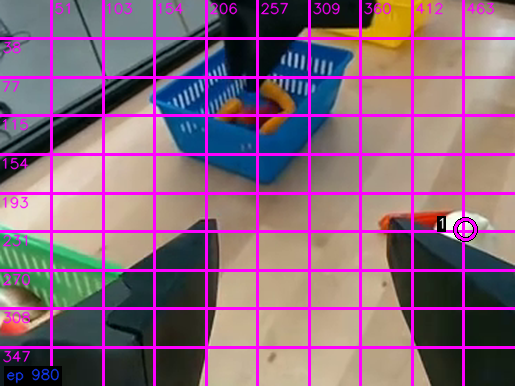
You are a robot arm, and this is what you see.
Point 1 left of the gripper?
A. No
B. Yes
A. No
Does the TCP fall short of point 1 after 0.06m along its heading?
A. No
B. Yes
B. Yes
